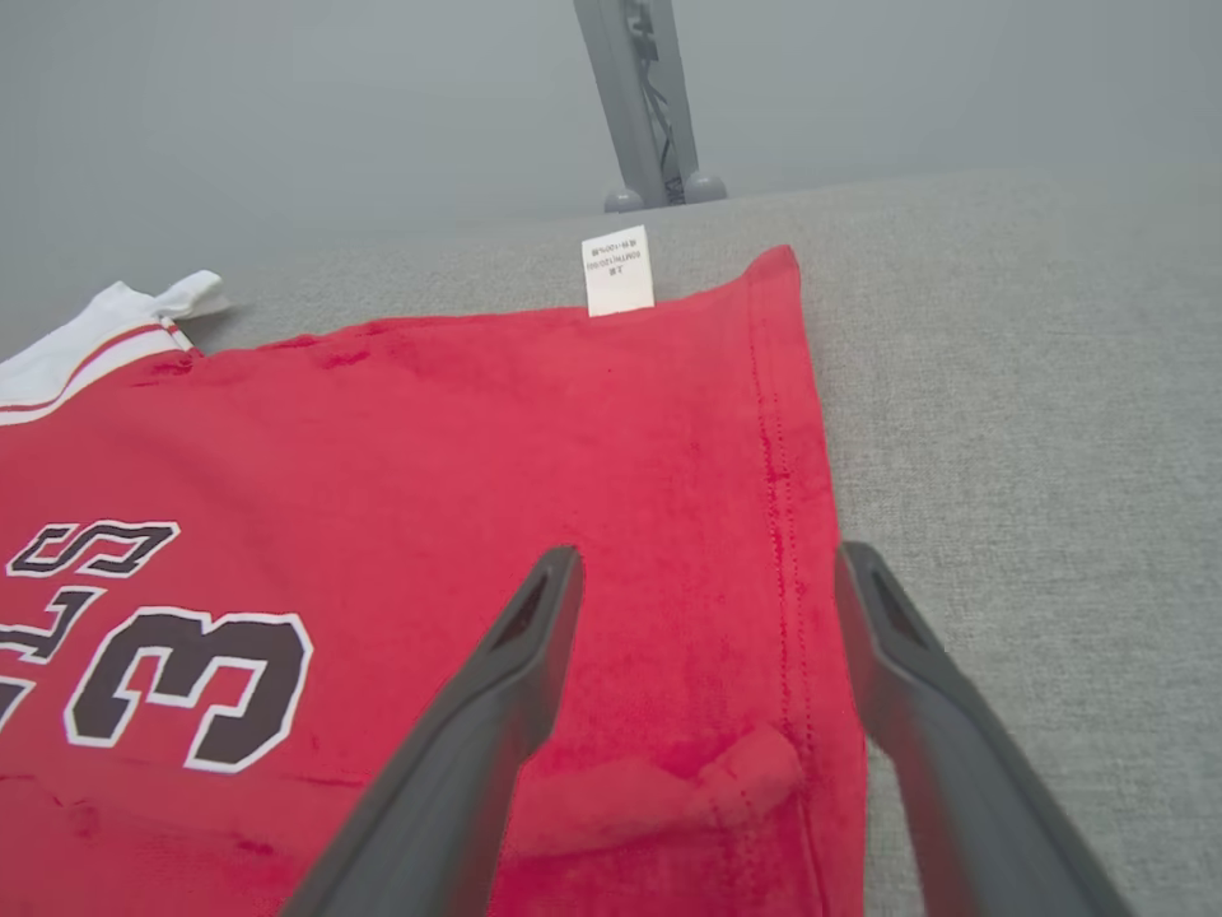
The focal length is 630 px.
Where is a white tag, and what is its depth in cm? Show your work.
Pixel: (612, 252)
Endpoints: (612, 233), (622, 311)
Size in the image = √((622 − 612)² + (311 − 233)²) = 79 px
Real size ≈ 3.0 cm
Depth = focal length × real size ÷ size in the image = 630 × 3.0 ÷ 79 = 23.9 cm
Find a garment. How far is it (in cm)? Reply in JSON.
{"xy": [217, 543], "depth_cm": 19.1}
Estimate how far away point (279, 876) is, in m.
0.130
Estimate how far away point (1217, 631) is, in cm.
14.0
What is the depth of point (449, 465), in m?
0.194
